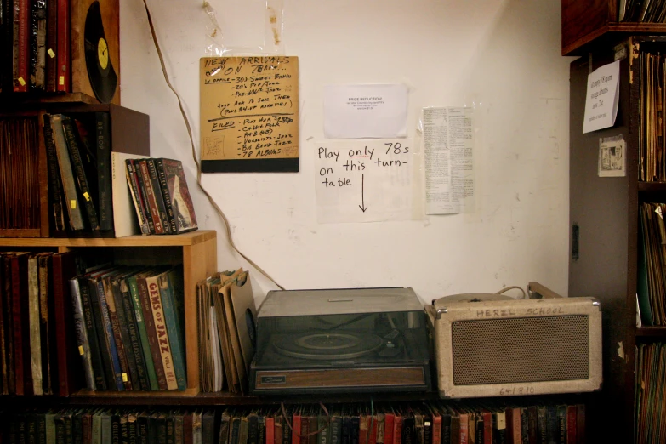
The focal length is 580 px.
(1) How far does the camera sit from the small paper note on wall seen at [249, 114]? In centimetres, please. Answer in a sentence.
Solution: Measured from the camera, the small paper note on wall seen at [249, 114] is 160.3 cm away.
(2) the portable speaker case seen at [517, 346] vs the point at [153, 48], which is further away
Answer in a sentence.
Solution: Checking the portable speaker case seen at [517, 346] against the point at [153, 48], the farther from the camera turns out to be the point at [153, 48].
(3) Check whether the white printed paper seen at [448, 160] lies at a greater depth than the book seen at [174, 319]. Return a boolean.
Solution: True
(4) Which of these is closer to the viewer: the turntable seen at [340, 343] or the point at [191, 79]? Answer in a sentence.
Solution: Depth-wise, of the turntable seen at [340, 343] and the point at [191, 79], the nearer is the turntable seen at [340, 343].
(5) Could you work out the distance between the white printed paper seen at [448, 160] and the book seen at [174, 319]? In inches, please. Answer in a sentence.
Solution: The vector from the white printed paper seen at [448, 160] to the book seen at [174, 319] has a length of 33.2 in.
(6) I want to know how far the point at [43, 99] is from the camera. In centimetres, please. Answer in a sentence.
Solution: From the lens, the point at [43, 99] is about 138.6 cm away.
